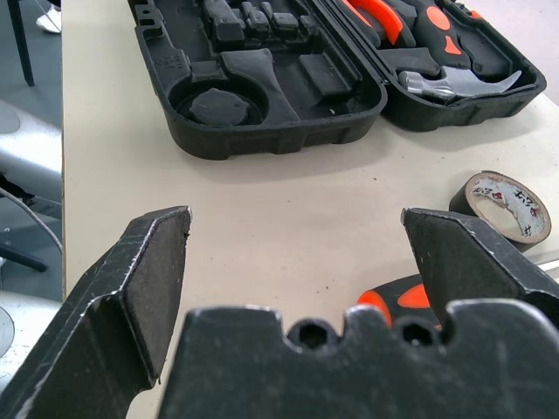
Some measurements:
Which of point (65, 113) and point (477, 163) is at the greater distance from the camera?
A) point (65, 113)
B) point (477, 163)
B
Guess how far point (320, 302) is from the lens.
A) 16 cm
B) 5 cm
C) 9 cm
D) 29 cm
A
Is it point (189, 63) or point (83, 32) that's farther from the camera?
A) point (83, 32)
B) point (189, 63)
A
Kindly provide the distance between point (65, 113) and point (320, 302).
A) 19 cm
B) 37 cm
A
How far off is point (105, 146) from whoever took this picture?
A) 34 cm
B) 20 cm
C) 11 cm
D) 7 cm
B
Tell me if point (347, 236) is nearer to the camera than 11 cm.
A) Yes
B) No
B
